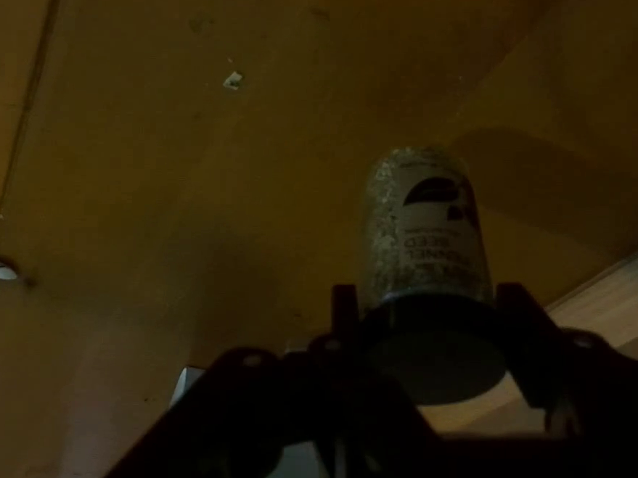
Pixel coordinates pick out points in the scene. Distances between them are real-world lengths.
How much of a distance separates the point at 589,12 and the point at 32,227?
0.282 metres

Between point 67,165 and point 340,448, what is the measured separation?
21.3 cm

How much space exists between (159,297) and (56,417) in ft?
0.709

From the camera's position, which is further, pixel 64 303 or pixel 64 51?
pixel 64 303

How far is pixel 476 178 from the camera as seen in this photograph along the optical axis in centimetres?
26.1

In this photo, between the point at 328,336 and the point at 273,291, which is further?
the point at 273,291

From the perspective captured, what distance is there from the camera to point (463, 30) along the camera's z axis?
206 mm

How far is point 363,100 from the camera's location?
0.753 feet

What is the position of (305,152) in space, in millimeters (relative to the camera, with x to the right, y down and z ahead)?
(-6, -41, 251)

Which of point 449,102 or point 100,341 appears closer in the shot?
point 449,102

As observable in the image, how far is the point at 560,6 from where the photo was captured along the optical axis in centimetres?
19.8

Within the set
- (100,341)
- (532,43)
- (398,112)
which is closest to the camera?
(532,43)

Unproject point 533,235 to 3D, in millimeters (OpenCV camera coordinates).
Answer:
(118, -2, 289)

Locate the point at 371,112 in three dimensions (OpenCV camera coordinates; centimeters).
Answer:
(2.3, -5.6, 23.4)

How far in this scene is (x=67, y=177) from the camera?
0.264 metres

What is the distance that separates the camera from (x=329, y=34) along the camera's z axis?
0.685 feet

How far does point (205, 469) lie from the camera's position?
0.290 ft

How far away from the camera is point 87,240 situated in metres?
0.297

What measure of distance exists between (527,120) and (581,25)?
0.147ft

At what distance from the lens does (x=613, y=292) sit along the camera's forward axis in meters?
0.304

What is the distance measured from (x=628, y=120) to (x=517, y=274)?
11.2 cm

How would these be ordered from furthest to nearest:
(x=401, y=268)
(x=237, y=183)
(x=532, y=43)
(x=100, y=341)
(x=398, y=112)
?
(x=100, y=341)
(x=237, y=183)
(x=398, y=112)
(x=532, y=43)
(x=401, y=268)

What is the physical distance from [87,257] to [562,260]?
0.896 ft
